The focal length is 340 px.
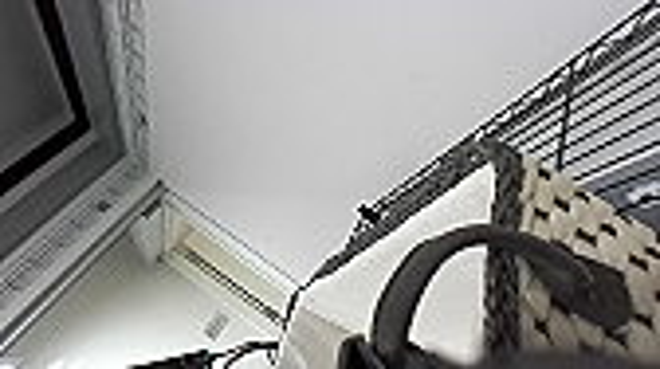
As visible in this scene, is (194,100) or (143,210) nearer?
(194,100)

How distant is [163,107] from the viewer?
3.770 feet

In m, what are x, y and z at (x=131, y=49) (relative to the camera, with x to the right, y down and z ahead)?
(-0.566, -0.416, 1.023)

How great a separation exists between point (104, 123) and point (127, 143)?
12.2cm

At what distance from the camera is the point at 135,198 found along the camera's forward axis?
1490 mm

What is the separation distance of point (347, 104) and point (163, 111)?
72.4 cm

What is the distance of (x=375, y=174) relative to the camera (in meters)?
0.87

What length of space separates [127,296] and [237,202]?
1.74 meters

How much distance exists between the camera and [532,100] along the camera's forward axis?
1.801ft

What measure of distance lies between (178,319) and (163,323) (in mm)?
108

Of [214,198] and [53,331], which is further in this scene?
[53,331]

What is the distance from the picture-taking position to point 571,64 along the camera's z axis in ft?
1.50

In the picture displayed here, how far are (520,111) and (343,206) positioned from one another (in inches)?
22.33

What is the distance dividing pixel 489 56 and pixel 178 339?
272.2cm

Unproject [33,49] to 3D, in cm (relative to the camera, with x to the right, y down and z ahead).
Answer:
(-100.7, -48.7, 119.5)

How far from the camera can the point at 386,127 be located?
2.457 feet

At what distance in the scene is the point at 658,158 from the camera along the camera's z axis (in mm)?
514

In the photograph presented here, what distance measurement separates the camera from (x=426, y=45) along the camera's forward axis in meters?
0.59

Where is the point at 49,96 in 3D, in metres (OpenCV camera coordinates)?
(-1.096, -0.370, 1.377)

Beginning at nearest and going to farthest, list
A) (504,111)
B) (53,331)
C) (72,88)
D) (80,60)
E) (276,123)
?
(504,111) → (276,123) → (80,60) → (72,88) → (53,331)

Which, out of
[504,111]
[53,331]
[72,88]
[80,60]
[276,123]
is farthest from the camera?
[53,331]

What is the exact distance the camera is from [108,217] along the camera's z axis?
4.667 feet

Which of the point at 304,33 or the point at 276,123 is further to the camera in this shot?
the point at 276,123
